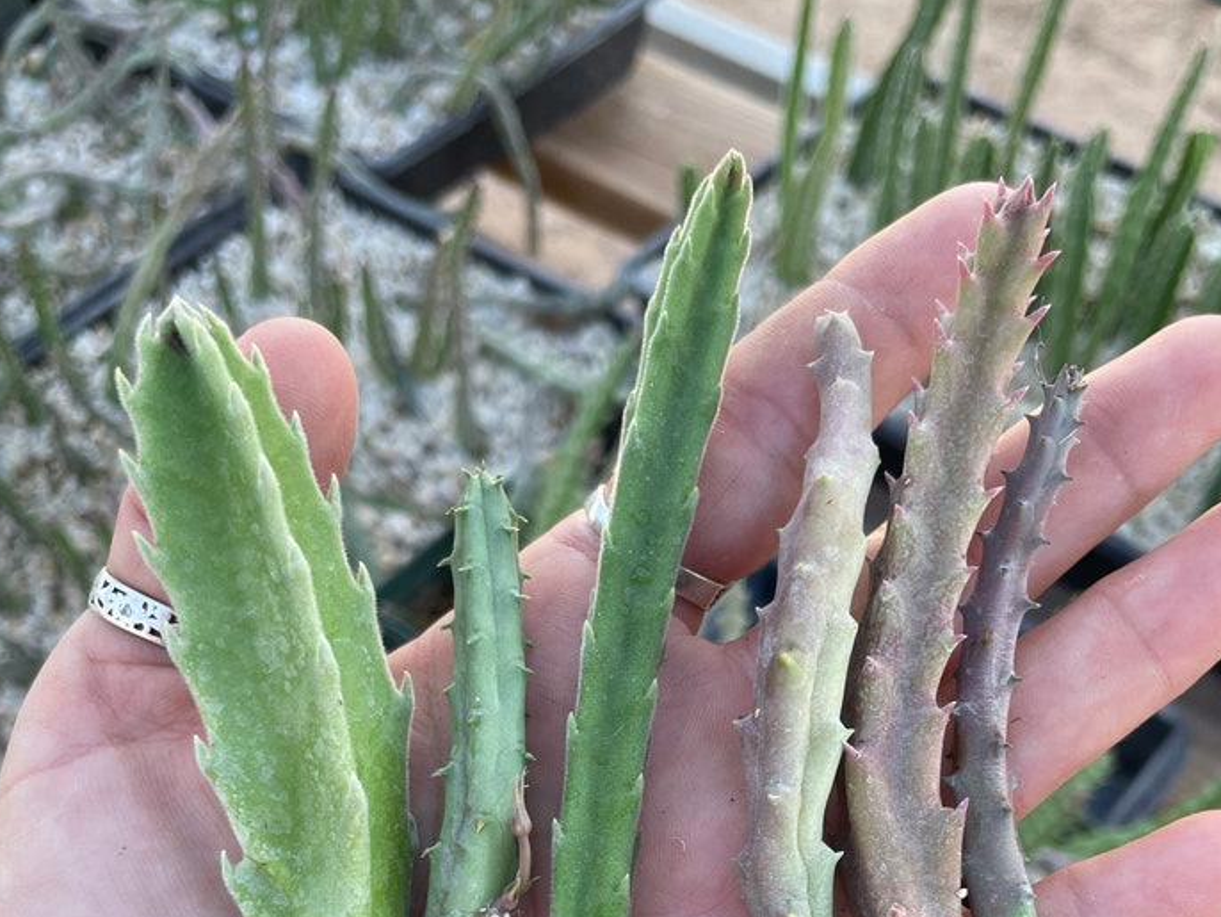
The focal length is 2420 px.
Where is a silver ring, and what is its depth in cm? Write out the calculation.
Pixel: (684, 577)
Endpoints: (590, 495), (712, 604)
Size in the image = √((712 − 590)² + (604 − 495)²) = 164 px
Real size ≈ 2.0 cm
Distance = focal length × real size ÷ size in the image = 2420 × 2.0 ÷ 164 = 29.5 cm
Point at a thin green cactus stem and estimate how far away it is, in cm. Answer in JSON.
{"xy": [616, 805], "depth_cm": 26.9}
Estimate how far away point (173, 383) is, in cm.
24.9
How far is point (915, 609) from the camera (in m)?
0.272
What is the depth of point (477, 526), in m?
0.278
